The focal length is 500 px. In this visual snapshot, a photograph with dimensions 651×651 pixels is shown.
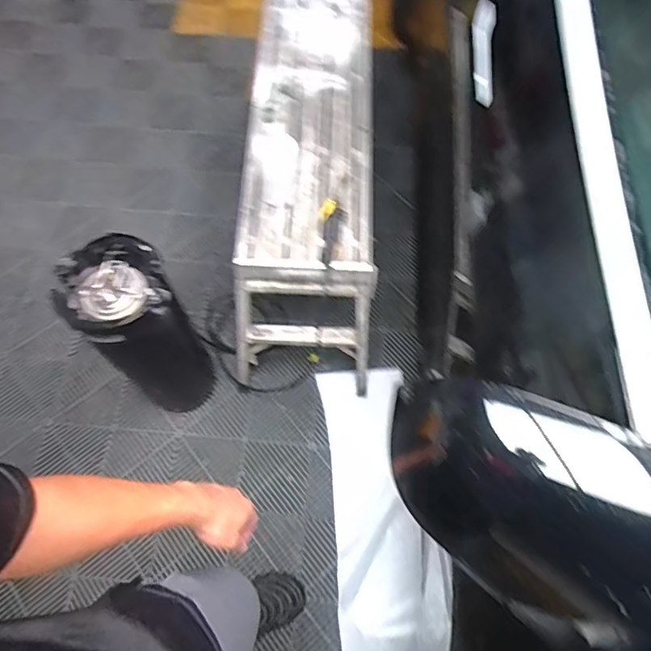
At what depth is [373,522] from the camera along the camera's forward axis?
4.507 ft

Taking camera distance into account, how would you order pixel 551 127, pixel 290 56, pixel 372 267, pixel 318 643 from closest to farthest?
pixel 551 127, pixel 372 267, pixel 318 643, pixel 290 56

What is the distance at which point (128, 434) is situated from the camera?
4.843 feet

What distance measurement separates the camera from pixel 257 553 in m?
1.340

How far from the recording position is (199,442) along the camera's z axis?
1.465 metres

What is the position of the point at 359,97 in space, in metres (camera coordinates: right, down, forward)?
(0.085, -0.575, 1.260)

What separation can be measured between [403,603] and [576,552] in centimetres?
106.2

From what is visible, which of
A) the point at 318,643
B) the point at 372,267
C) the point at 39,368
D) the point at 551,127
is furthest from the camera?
the point at 39,368

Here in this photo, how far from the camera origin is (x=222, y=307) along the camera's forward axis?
160.8 cm

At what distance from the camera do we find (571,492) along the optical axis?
0.378 m

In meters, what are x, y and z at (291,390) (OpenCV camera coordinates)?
(-0.102, 0.193, 1.482)

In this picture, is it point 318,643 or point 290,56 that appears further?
point 290,56

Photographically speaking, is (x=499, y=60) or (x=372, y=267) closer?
(x=499, y=60)

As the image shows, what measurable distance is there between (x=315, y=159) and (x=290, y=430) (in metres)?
0.758

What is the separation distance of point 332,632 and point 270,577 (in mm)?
200

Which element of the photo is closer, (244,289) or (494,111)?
(494,111)

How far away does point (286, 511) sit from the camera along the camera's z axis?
4.551 ft

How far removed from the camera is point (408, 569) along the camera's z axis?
1317 millimetres

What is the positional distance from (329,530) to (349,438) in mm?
263

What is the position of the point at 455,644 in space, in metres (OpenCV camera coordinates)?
(0.211, 0.518, 0.812)

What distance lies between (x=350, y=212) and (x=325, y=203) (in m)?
0.071

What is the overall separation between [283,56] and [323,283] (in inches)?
28.16

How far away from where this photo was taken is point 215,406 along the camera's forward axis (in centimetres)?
148.9
